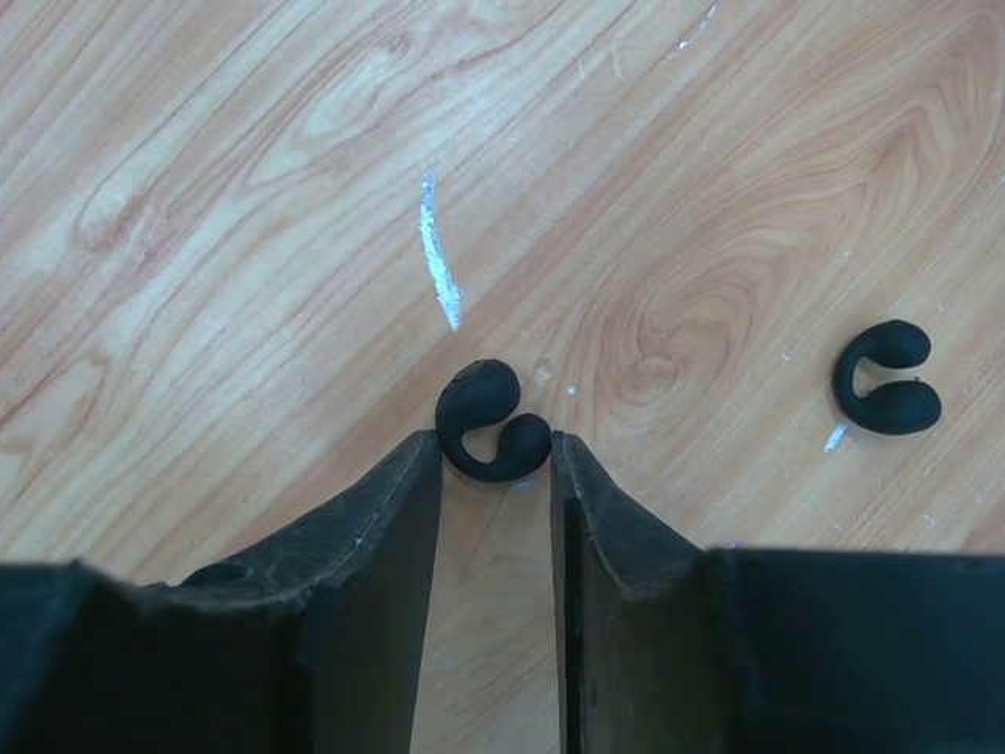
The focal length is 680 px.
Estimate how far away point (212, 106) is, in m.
0.140
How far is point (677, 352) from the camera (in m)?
0.159
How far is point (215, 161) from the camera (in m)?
0.141
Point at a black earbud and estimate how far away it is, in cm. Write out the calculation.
Pixel: (897, 409)
Edge pixels: (874, 325), (893, 433)
Apparent size = sqrt((893 - 874)^2 + (433 - 325)^2) = 110 px
Actual size: about 2.6 cm
Distance from the camera = focal length * actual size / apparent size = 680 * 2.6 / 110 = 16.1 cm
